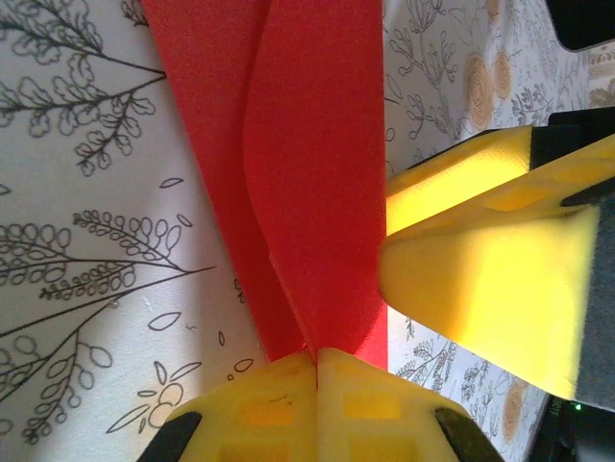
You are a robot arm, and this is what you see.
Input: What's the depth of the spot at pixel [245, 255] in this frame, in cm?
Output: That's 8.6 cm.
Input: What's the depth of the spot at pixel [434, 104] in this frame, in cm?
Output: That's 15.4 cm.
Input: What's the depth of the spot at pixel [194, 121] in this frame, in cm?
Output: That's 7.6 cm.
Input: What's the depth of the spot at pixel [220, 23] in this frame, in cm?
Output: That's 7.9 cm.
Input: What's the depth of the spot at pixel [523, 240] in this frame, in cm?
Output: That's 6.3 cm.
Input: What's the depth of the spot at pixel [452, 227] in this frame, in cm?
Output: That's 7.2 cm.
